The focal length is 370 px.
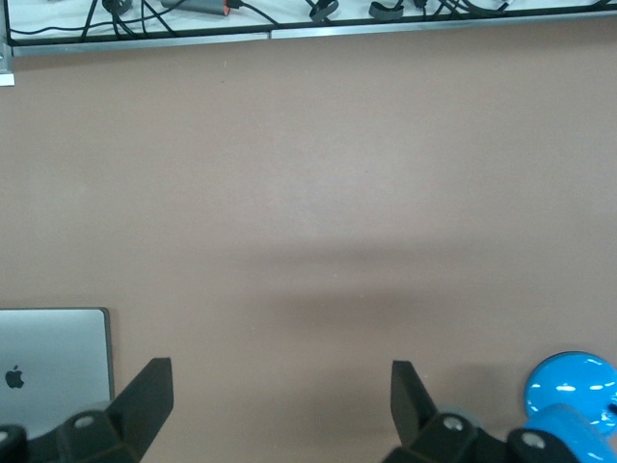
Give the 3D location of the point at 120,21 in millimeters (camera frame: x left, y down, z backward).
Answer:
(277, -306, -536)

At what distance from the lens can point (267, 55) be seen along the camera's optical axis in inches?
21.20

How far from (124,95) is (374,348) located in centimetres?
53.3

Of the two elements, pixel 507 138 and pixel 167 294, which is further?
pixel 167 294

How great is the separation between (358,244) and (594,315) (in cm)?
36.0

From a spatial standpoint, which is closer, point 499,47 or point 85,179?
point 499,47

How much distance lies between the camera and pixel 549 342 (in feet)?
1.788

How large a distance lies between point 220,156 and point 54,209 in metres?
0.274

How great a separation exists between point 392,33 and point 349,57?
0.069 metres

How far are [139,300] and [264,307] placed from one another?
0.195m

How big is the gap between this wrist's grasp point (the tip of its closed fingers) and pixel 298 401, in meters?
0.453

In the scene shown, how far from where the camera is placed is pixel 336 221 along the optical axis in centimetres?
54.9

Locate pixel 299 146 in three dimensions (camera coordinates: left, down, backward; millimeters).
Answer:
(17, -127, -545)

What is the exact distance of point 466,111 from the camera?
529mm

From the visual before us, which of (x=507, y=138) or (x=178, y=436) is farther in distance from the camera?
(x=178, y=436)

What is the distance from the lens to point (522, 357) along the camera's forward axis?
548 mm

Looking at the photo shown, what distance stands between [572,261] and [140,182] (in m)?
0.648

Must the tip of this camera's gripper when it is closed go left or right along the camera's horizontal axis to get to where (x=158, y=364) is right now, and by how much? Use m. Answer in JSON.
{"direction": "left", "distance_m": 0.046}

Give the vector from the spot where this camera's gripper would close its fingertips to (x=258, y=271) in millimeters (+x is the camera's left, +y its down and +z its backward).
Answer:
(67, -2, -397)

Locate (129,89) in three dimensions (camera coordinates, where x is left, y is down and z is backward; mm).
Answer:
(271, -215, -553)

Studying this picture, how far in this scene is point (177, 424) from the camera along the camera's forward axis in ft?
1.912

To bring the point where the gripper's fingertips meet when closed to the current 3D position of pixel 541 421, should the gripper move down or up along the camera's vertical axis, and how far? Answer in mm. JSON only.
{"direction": "down", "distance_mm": 117}

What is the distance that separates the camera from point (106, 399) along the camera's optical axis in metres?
0.577

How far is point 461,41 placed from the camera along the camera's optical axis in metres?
0.522

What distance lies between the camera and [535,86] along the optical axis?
52.2 cm
